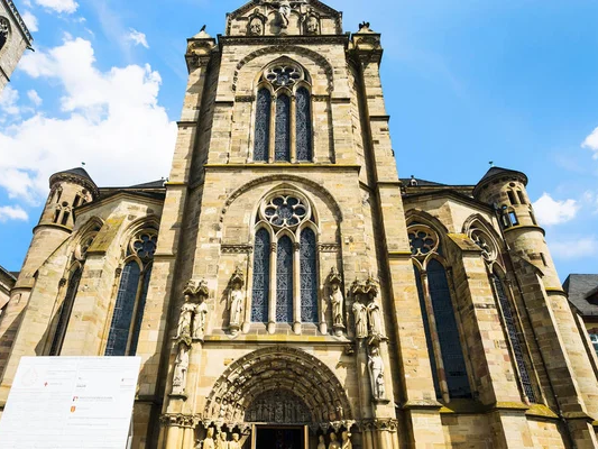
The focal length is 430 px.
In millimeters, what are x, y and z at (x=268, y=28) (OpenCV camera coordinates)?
(-1391, -8962, 19767)

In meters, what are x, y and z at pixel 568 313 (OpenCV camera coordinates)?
(9.63, 3.19, 15.56)

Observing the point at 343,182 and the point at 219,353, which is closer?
the point at 219,353

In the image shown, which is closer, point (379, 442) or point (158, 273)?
point (379, 442)

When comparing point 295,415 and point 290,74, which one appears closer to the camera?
point 295,415

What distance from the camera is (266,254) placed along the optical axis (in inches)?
527

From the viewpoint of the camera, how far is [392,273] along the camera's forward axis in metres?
13.2

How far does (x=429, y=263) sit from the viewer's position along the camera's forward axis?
48.9 feet

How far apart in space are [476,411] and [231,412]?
6446mm

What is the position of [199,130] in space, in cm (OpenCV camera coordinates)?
(-400, -375, 1724)

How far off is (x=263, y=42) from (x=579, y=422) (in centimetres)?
1779

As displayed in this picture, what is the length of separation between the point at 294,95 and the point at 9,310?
13328 millimetres

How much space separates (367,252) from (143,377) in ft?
23.4

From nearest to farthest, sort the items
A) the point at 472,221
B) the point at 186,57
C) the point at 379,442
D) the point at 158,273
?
1. the point at 379,442
2. the point at 158,273
3. the point at 472,221
4. the point at 186,57

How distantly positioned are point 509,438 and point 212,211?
10209 mm

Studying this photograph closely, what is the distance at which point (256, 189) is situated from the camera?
47.6 feet

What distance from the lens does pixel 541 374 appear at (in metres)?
13.6

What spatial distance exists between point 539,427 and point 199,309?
10010 millimetres

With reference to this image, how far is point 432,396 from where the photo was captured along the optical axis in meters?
11.1

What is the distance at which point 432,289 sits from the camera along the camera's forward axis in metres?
14.4

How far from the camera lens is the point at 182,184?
50.0 ft

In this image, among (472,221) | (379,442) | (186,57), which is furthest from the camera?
(186,57)

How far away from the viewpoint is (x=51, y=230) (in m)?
17.7
